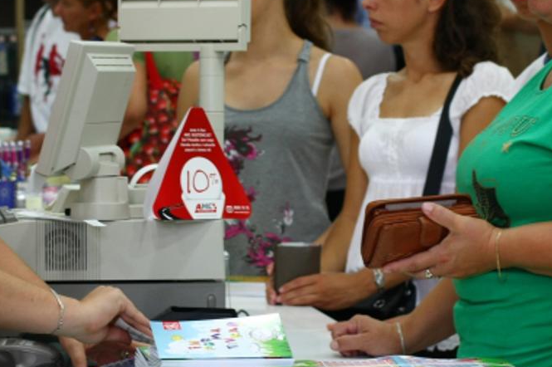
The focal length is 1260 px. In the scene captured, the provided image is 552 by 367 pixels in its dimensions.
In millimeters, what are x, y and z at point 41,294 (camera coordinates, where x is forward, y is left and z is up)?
(1987, 373, -176)

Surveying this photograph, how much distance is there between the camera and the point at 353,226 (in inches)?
125

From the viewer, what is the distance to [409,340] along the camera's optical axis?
238 centimetres

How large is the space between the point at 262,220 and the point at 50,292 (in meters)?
1.43

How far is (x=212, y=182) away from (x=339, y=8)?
11.1ft

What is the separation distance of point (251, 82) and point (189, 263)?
1.24 m

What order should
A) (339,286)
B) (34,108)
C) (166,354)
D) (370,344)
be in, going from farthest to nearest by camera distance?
(34,108) > (339,286) > (370,344) > (166,354)

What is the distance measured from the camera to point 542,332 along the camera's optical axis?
197 centimetres

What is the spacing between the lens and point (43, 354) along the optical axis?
78.8 inches

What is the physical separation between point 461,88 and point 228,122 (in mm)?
707

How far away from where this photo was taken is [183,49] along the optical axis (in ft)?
8.72

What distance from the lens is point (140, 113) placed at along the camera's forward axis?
4.27 metres

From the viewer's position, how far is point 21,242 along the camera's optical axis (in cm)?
235

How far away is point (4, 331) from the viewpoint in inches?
88.2

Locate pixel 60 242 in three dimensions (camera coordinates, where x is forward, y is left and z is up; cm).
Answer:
(235, 41, -11)

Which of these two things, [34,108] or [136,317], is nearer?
[136,317]

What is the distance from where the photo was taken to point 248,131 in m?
3.40

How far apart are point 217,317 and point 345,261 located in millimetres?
1070

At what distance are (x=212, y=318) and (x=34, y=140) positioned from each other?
10.8ft

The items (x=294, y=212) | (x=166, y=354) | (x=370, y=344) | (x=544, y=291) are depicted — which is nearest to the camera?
(x=166, y=354)

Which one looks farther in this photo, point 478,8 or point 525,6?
point 478,8

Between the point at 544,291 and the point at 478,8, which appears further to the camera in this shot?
the point at 478,8

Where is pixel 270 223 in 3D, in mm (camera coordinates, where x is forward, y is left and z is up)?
(3399, 16, -109)
